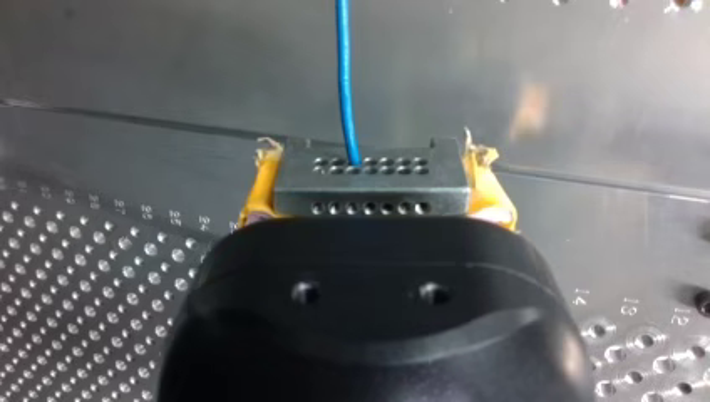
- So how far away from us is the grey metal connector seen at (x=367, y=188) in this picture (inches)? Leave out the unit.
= 4.7
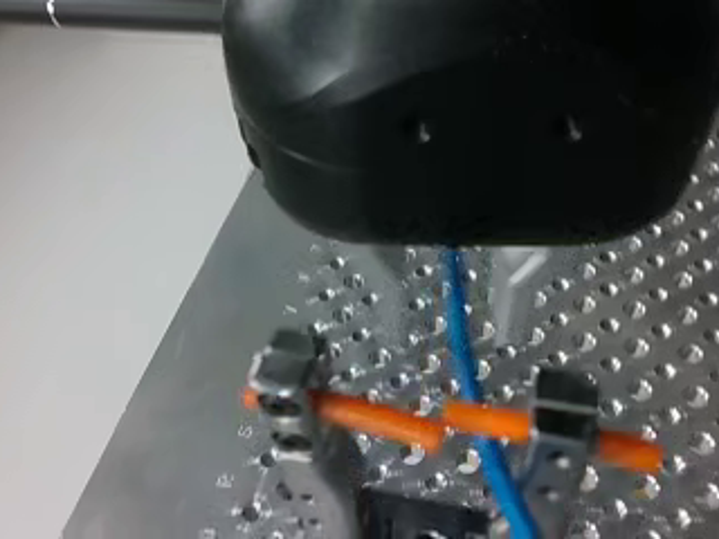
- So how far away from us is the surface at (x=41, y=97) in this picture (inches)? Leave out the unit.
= 70.6
